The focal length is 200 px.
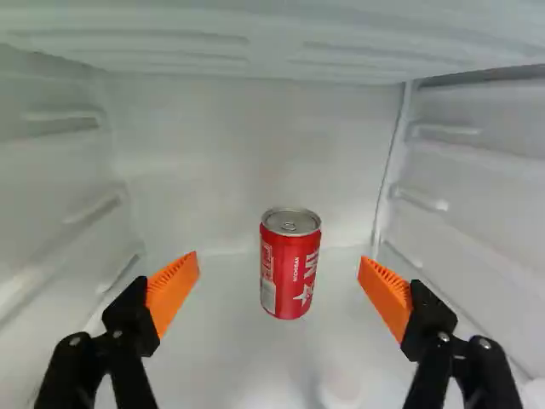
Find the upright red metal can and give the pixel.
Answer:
[289, 271]

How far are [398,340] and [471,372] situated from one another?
3.6 centimetres

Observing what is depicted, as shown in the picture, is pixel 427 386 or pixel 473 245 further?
pixel 473 245

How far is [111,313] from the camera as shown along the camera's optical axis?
0.097 meters

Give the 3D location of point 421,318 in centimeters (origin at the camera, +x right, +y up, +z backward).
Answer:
(7.5, -5.6, -10.7)

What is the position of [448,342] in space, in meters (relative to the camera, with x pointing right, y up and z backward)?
(0.084, -0.064, -0.098)

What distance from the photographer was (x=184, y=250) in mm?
317

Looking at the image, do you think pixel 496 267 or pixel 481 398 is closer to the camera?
pixel 481 398

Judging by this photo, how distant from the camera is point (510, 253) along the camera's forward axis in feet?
0.576

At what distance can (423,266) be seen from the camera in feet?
0.894

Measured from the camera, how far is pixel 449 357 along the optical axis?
0.091 meters

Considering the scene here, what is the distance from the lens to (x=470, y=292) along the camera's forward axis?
0.211 metres

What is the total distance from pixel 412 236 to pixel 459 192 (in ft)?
0.287

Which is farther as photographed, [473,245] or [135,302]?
[473,245]

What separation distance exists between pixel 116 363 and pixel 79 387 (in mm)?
18

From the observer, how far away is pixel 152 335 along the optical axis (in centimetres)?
11.5

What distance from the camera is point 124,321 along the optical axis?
10.1 cm

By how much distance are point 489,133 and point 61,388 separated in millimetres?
352
